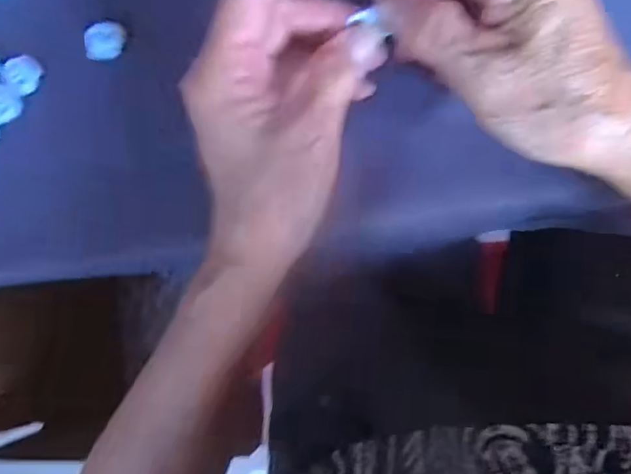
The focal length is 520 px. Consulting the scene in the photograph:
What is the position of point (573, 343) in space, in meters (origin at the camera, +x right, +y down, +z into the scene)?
(0.209, 0.086, 0.398)

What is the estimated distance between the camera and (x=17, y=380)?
0.707 meters

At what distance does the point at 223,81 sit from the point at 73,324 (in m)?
0.620

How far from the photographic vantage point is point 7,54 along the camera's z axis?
1.142ft

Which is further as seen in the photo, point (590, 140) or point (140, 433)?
point (140, 433)

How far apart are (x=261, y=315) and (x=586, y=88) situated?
0.171 meters

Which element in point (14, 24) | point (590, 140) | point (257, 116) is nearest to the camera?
point (590, 140)

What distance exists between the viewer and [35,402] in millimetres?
726

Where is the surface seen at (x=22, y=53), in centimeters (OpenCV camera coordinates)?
(-17.2, -10.9, 34.5)

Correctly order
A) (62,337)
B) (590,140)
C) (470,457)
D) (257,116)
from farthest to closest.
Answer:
(62,337) > (470,457) > (257,116) > (590,140)

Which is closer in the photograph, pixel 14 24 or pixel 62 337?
pixel 14 24

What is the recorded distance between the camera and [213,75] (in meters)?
0.220

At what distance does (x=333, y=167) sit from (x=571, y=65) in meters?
0.102

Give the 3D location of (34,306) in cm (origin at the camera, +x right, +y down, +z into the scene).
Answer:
(-34.2, 8.8, 69.6)

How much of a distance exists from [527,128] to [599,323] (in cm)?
26.0

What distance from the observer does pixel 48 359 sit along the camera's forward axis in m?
0.725

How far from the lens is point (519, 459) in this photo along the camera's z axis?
0.240m

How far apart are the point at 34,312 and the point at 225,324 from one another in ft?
1.788

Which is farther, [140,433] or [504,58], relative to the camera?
[140,433]

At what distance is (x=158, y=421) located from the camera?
0.891 ft

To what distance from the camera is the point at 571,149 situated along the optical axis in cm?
19.8

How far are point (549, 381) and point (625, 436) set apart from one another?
0.157 metres

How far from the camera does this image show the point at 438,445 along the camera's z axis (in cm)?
26.4
